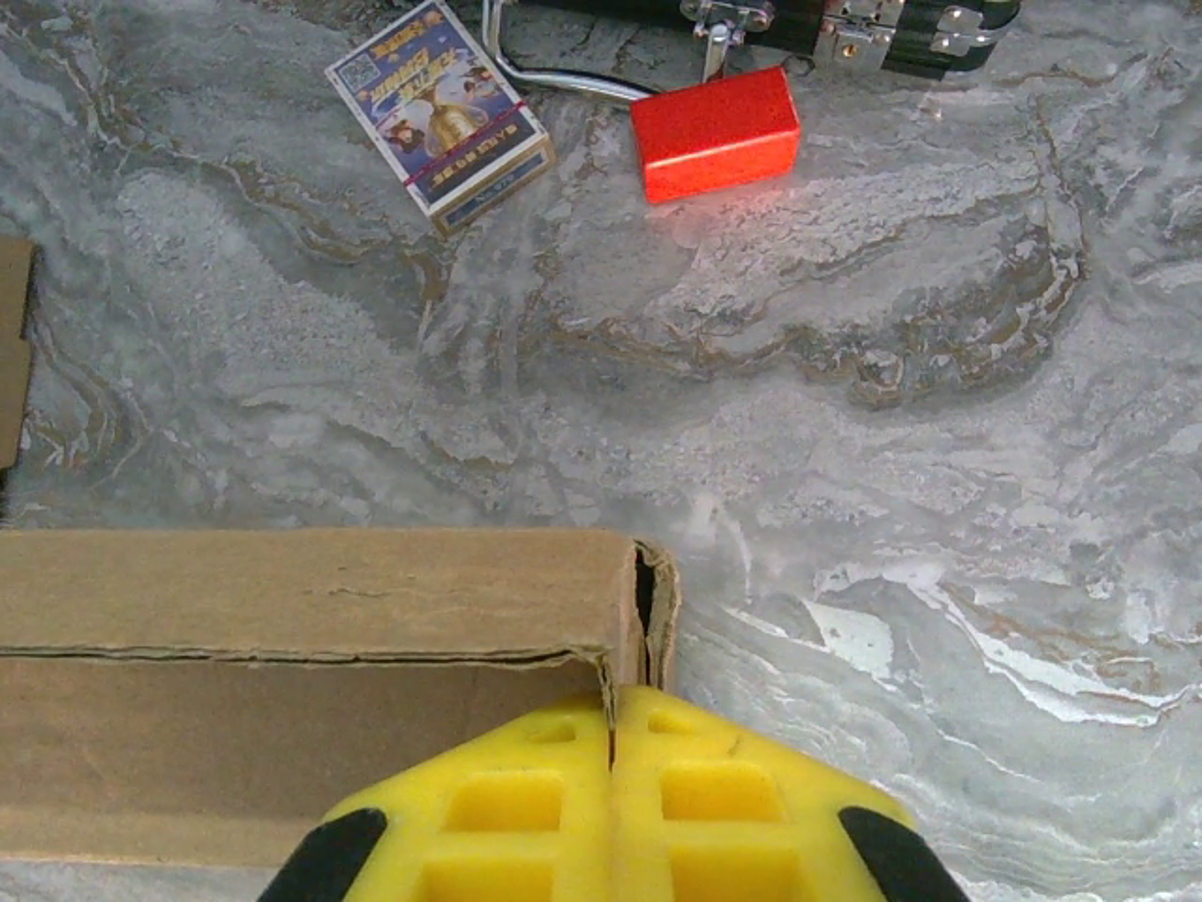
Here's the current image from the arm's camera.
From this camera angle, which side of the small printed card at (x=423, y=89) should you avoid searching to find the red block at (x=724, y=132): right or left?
left

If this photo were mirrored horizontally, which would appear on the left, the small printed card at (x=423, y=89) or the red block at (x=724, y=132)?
the red block

